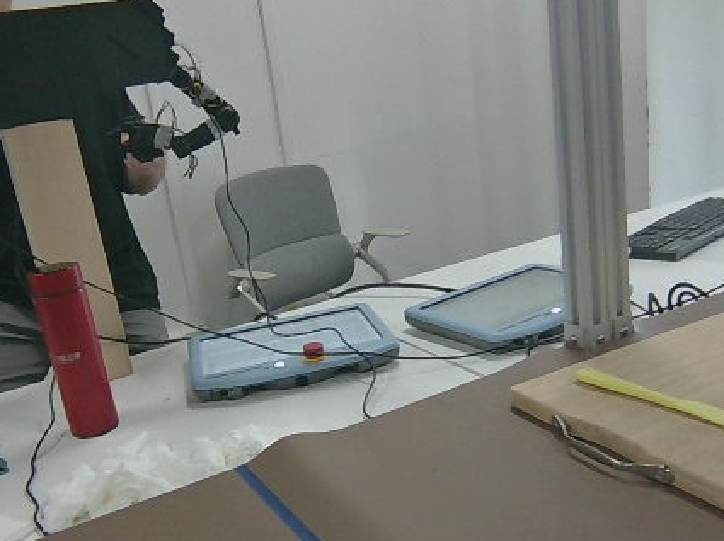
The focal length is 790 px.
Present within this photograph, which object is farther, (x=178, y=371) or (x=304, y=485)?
(x=178, y=371)

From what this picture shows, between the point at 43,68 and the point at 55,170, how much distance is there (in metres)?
0.139

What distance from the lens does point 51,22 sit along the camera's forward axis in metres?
1.085

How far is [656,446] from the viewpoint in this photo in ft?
1.883

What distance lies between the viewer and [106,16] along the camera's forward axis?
111.8 cm

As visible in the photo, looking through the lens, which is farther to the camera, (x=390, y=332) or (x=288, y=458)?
(x=390, y=332)

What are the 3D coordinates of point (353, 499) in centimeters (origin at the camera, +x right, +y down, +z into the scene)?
(-0.6, 17.2, 58.5)

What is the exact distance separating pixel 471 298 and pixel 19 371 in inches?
30.65

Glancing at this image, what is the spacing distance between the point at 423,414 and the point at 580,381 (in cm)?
13.8

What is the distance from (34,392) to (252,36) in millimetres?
1693

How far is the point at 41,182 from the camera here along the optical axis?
1.116 metres

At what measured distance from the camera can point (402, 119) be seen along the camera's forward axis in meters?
2.944

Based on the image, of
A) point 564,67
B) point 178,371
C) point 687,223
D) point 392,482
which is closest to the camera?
point 392,482

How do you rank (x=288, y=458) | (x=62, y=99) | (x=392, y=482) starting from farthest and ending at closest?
(x=62, y=99) > (x=288, y=458) > (x=392, y=482)

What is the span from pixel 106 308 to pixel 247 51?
1.601 meters

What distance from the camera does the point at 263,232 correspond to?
2463mm

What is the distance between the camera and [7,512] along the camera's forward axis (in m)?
0.829

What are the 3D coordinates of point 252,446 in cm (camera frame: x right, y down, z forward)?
(-11.9, 19.3, 85.3)

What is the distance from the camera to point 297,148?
8.976 feet

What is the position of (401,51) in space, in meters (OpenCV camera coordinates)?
(0.137, -0.779, 2.897)

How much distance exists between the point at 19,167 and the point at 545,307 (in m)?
0.781

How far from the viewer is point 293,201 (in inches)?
99.64

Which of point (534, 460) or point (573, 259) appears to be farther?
point (573, 259)
